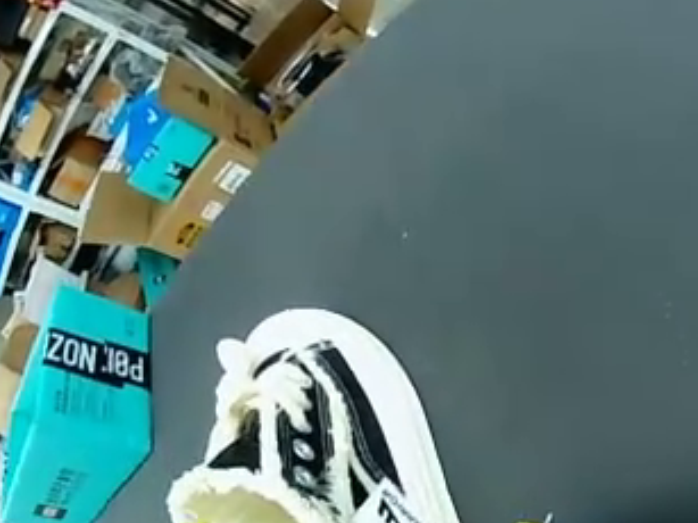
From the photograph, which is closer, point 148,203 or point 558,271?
point 558,271

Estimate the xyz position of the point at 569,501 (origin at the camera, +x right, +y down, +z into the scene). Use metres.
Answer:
(0.098, 0.102, 0.175)

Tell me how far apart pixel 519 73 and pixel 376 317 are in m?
0.201

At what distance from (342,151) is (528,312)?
256 millimetres

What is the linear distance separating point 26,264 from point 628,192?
356.6cm

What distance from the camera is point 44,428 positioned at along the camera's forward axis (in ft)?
1.352

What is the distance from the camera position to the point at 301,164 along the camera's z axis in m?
0.481

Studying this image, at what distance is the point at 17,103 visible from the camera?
2073 mm

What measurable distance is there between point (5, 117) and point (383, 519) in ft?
9.274

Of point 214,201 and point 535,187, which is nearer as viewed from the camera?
point 535,187

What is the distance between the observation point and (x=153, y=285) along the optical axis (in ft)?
5.812

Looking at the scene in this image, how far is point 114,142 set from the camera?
8.500ft

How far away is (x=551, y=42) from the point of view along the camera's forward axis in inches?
11.73

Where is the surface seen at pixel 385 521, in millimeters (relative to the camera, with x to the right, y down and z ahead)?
(15, 109, 180)

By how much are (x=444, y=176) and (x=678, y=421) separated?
0.708 feet

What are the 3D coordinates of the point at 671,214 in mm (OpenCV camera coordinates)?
(155, -30, 194)

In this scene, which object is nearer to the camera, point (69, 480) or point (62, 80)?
point (69, 480)

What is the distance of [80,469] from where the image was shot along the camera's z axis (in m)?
0.479

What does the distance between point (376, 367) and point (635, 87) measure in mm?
227

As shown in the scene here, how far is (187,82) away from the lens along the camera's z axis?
1533 millimetres

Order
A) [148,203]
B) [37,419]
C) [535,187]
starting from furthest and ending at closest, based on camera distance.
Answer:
[148,203], [37,419], [535,187]

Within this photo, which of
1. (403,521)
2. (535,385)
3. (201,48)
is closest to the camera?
(403,521)

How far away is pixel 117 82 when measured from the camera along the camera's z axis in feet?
7.412
